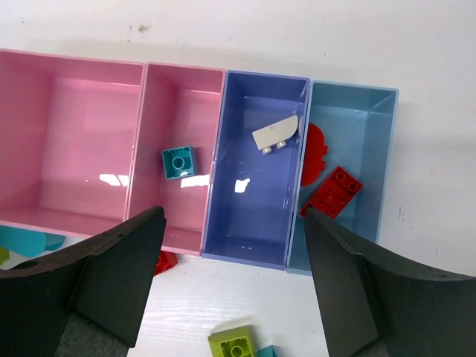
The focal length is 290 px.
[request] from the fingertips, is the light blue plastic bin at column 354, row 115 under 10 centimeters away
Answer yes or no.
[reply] No.
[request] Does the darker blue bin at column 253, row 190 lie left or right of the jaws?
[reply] right
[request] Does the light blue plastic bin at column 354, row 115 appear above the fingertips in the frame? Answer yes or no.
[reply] Yes.
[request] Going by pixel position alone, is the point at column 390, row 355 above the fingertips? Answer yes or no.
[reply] No.
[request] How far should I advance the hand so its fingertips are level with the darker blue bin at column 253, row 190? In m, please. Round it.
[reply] 0.11
